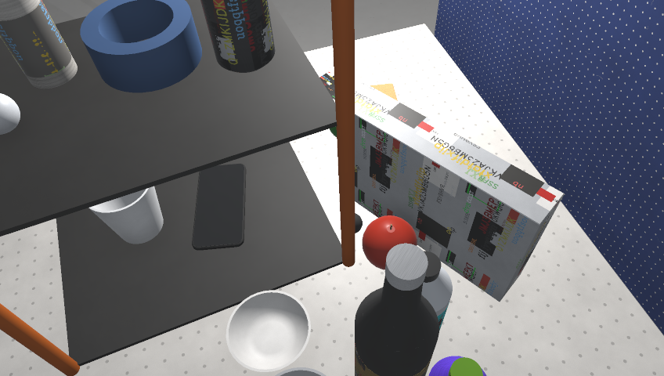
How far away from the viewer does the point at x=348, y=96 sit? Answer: ~453 mm
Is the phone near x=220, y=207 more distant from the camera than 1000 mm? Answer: no
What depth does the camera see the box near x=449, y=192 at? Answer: ~588 mm
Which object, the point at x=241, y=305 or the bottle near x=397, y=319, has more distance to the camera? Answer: the point at x=241, y=305
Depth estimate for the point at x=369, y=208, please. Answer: ~749 mm
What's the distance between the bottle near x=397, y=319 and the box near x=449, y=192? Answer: ~225 mm
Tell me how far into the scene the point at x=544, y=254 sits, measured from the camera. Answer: ~701 mm
